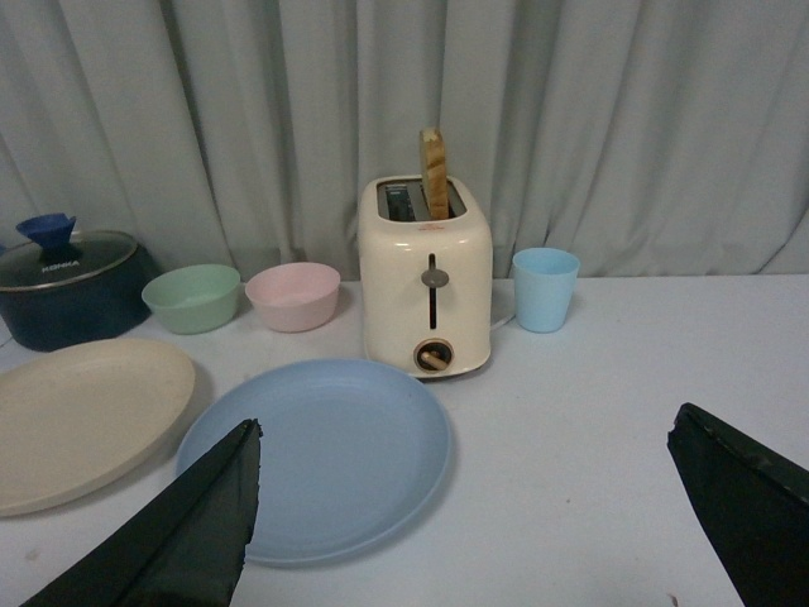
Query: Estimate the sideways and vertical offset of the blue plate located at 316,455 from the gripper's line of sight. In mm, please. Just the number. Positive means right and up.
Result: [-86, -259]
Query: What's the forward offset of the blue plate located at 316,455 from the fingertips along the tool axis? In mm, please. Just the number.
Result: 239
